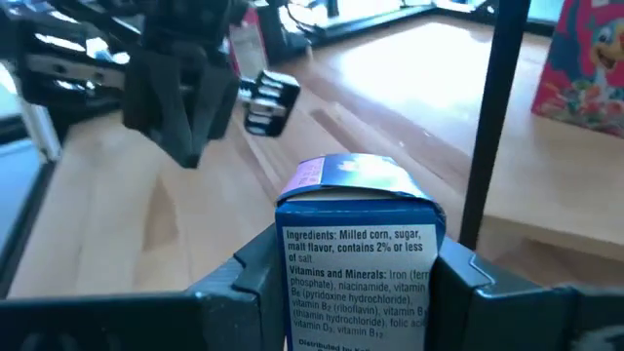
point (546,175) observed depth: 0.201 meters.
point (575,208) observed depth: 0.179 meters.
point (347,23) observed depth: 0.651 meters.
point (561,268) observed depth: 0.200 meters.
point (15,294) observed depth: 0.248 meters.
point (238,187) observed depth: 0.311 meters.
